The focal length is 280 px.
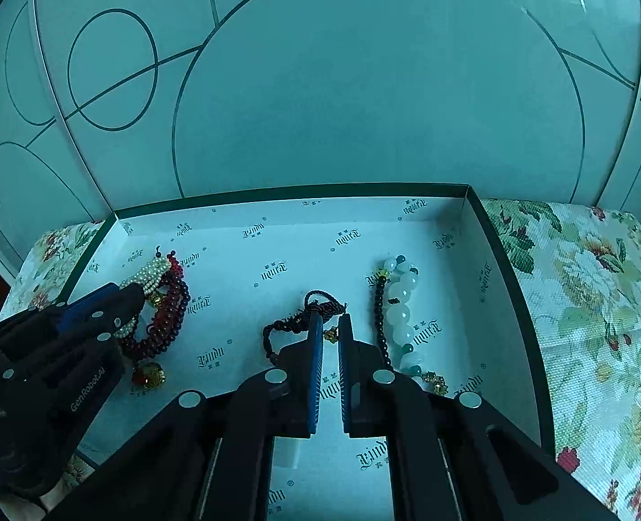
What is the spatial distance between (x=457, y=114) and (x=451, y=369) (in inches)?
8.47

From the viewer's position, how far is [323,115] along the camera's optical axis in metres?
0.225

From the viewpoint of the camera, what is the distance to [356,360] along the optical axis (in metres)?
0.089

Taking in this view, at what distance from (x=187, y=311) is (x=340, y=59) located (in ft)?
0.753

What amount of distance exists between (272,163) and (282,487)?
0.887ft

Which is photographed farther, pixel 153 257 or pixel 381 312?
pixel 153 257

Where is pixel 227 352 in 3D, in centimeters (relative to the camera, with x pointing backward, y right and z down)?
(-15.7, -5.7, 5.6)

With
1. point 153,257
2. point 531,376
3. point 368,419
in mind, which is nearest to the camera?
point 368,419

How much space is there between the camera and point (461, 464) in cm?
5.0

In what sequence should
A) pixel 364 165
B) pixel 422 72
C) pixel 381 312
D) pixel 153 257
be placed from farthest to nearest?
1. pixel 364 165
2. pixel 153 257
3. pixel 422 72
4. pixel 381 312

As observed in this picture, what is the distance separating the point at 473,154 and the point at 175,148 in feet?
1.039

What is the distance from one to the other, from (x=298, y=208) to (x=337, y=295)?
0.076 m

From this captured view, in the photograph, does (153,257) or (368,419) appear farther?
(153,257)

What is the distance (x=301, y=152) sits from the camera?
25.6 centimetres

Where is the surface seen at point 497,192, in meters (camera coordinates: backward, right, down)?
(-0.261, 0.201, -0.077)

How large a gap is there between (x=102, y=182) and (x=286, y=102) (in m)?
0.293

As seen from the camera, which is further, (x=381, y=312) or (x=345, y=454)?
(x=381, y=312)

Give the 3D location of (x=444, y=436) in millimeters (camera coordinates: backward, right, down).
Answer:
(-63, 35, 52)

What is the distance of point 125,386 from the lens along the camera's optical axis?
142 millimetres

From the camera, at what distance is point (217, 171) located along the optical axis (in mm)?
279

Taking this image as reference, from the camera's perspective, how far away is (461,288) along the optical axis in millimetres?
165

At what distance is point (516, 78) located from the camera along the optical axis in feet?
0.536

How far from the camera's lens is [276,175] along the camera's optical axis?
0.278 meters
